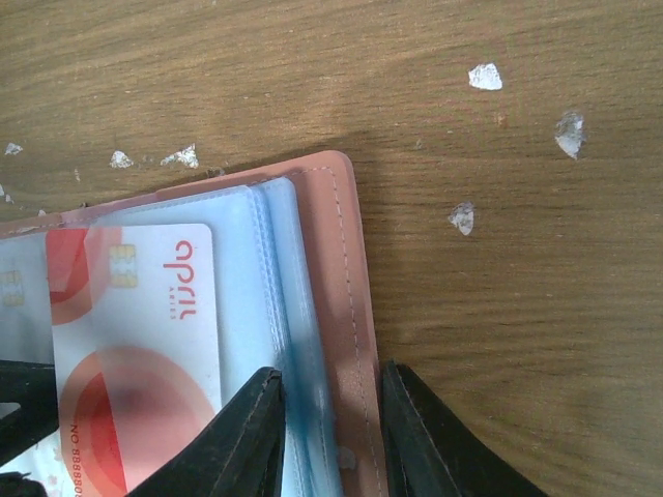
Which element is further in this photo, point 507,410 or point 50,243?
point 50,243

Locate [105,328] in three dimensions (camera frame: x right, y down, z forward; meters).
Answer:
(-0.060, 0.021, 0.107)

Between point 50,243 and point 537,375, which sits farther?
point 50,243

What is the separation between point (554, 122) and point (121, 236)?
10.4 centimetres

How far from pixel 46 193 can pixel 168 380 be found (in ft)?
0.271

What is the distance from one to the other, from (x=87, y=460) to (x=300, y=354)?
0.075m

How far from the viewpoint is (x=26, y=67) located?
13.6 cm

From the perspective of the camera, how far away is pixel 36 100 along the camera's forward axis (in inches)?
5.32

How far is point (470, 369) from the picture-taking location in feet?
0.299

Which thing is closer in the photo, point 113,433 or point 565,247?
point 565,247

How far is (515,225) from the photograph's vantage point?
8.7cm

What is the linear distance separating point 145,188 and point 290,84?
5.4 cm

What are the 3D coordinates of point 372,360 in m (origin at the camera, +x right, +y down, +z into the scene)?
(0.009, 0.025, 0.091)

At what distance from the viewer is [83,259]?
0.106m

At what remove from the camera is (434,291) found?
0.093 metres

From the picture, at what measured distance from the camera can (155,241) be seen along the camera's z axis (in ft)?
0.325

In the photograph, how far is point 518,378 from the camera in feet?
0.289
